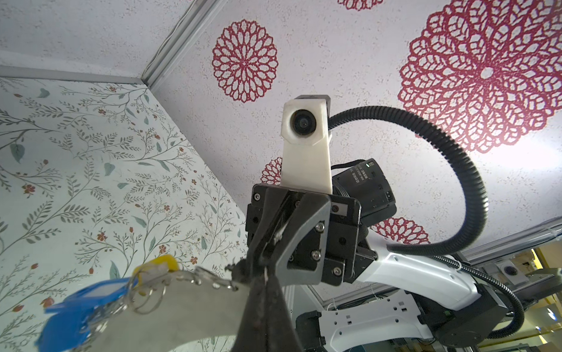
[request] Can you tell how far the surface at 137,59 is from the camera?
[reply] Approximately 55.4 cm
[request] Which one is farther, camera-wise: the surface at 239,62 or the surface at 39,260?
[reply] The surface at 239,62
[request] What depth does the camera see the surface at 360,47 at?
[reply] Approximately 54.9 cm
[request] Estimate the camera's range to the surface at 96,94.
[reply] Approximately 43.2 cm
